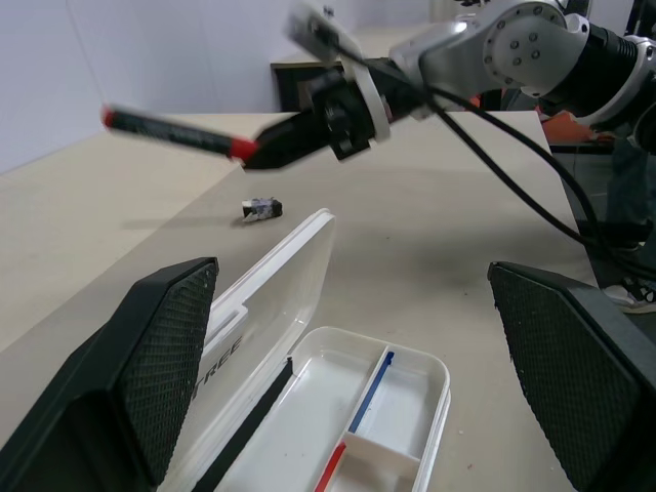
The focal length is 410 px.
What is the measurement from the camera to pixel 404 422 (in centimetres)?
19.7

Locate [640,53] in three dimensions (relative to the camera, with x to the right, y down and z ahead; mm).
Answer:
(202, -125, 258)

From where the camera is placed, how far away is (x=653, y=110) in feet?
0.88

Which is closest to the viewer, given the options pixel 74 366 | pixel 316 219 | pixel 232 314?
pixel 74 366

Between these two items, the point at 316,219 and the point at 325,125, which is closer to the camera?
the point at 316,219

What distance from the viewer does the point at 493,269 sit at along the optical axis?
0.10 metres

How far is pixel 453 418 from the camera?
198 millimetres

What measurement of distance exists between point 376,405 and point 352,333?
0.163 feet

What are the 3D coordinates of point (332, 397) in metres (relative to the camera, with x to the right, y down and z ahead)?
(0.003, 0.080, 0.215)

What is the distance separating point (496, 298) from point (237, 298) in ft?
0.30

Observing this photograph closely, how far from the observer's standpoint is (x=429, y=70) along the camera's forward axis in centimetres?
26.9

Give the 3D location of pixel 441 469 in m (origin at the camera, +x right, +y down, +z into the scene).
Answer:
(0.050, 0.099, 0.177)

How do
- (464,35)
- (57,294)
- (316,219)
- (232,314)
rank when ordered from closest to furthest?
(232,314) < (316,219) < (464,35) < (57,294)

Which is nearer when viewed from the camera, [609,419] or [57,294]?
[609,419]

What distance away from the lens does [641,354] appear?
0.06 meters

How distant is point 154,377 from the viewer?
2.63 inches

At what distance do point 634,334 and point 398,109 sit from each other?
23.5 cm

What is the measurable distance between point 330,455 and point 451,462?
0.178 feet

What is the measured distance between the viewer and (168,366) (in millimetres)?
72

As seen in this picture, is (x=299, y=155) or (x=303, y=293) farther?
(x=299, y=155)

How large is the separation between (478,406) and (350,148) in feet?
0.58

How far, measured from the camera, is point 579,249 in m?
0.30

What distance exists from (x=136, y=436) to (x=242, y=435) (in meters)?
0.15
